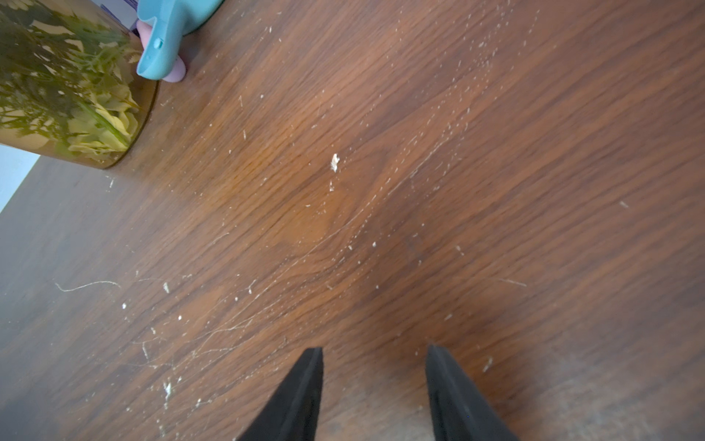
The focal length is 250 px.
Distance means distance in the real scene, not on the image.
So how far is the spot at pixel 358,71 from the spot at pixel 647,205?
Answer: 15.3 cm
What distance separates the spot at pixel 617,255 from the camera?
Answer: 9.2 cm
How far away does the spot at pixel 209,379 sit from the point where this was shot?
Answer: 16.2 cm
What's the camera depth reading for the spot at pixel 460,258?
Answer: 11.4 cm
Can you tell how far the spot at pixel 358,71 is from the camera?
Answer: 16.0 cm
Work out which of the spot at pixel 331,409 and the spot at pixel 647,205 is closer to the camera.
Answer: The spot at pixel 647,205
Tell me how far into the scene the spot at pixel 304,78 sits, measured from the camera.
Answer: 17.9 cm
